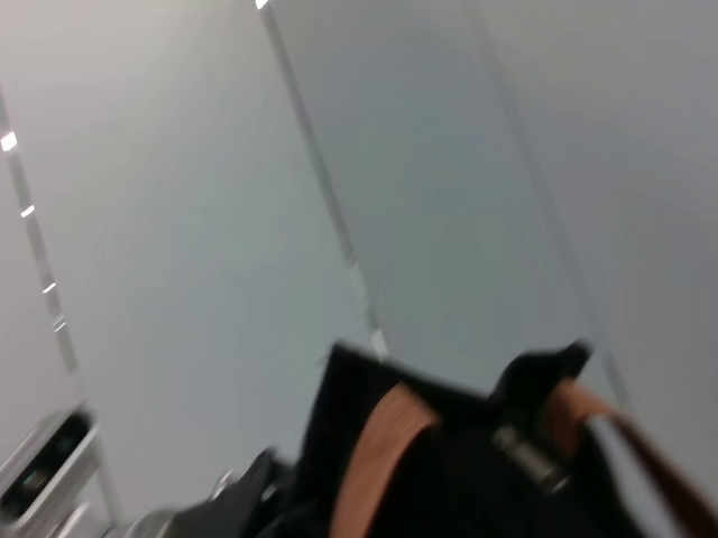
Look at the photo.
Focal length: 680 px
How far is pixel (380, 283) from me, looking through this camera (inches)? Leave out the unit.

35.0

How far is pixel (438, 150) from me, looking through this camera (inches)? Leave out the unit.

31.6

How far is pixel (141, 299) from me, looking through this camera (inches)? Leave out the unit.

33.9

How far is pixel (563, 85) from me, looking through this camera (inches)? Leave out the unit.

27.2

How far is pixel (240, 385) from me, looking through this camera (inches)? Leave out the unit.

35.1

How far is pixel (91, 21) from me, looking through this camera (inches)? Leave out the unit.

33.9

